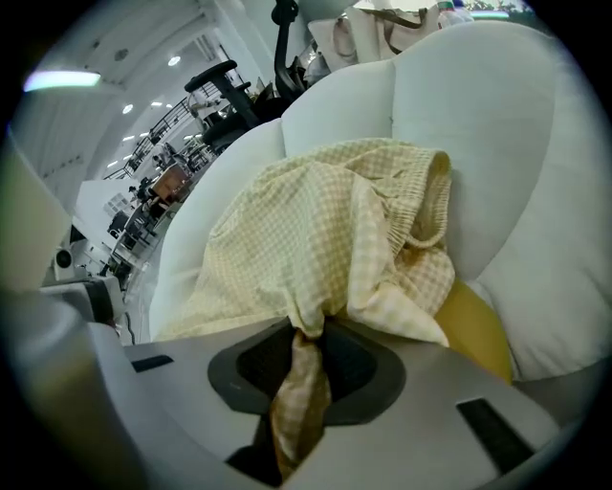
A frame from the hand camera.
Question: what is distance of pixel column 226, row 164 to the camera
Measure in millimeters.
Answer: 242mm

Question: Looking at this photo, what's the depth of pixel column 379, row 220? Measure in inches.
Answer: 4in

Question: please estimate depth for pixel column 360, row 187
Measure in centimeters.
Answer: 11cm

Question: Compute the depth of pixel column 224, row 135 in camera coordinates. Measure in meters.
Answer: 0.55m

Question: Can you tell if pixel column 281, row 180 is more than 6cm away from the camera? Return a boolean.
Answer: true

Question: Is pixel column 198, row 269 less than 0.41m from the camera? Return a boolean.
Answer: true

